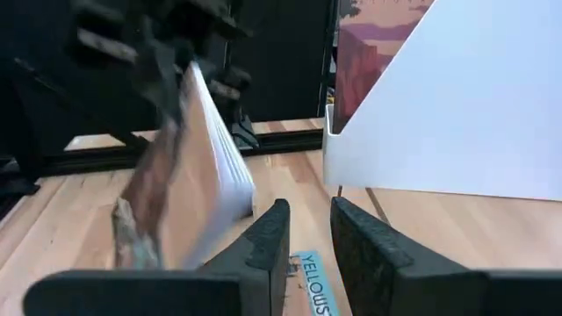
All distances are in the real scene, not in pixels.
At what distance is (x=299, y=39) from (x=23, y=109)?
110.1 cm

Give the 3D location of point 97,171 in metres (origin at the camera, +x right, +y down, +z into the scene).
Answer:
(-0.383, 0.024, 0.582)

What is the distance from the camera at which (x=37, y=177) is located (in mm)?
552

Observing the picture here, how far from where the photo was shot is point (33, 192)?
515 mm

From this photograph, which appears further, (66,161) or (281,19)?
(281,19)

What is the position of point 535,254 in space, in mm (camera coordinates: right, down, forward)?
(377, 142, 422)

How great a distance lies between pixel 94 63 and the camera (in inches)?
11.29

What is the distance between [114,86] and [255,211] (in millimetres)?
1119

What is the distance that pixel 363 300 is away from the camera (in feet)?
0.25

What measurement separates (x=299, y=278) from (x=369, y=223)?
326mm

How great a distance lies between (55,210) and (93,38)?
352 mm

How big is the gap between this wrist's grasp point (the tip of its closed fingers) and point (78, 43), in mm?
289

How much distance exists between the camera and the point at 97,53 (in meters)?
0.28

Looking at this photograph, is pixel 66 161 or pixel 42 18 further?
pixel 42 18

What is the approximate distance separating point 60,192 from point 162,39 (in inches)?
16.42

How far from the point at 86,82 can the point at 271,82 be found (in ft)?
2.67

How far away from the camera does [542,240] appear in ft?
1.47

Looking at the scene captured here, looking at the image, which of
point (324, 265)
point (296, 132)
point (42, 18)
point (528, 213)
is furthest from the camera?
point (42, 18)

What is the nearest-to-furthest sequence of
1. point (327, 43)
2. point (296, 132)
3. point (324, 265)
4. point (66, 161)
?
point (324, 265) < point (66, 161) < point (296, 132) < point (327, 43)

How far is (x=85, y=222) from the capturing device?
45.5 cm

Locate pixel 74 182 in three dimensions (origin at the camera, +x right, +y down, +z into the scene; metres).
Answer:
(-0.407, 0.043, 0.550)

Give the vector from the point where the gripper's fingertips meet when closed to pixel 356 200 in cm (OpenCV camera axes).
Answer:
(12.5, 5.6, 41.3)

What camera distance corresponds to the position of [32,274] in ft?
1.22

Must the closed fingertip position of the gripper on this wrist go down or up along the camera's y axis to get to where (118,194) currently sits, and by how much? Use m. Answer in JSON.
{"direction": "down", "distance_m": 0.044}

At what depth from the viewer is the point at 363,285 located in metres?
0.07

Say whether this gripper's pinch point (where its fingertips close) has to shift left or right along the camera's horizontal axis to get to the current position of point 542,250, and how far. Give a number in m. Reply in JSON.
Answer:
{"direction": "right", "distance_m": 0.383}

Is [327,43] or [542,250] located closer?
[542,250]
